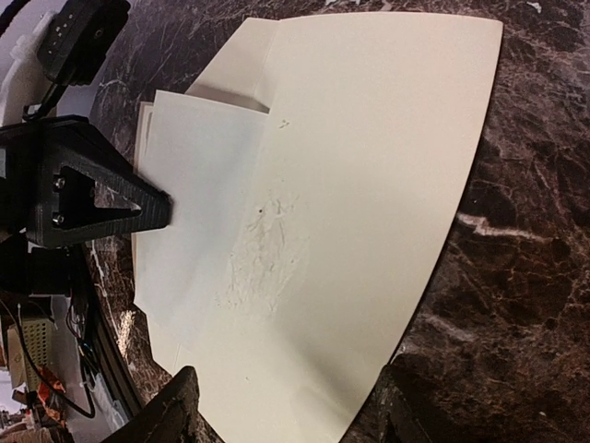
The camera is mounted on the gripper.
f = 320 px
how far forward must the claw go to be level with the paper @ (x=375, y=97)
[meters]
approximately 0.052 m
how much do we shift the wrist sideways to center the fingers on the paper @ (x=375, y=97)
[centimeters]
right by 3.2 cm
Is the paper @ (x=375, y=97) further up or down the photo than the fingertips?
up
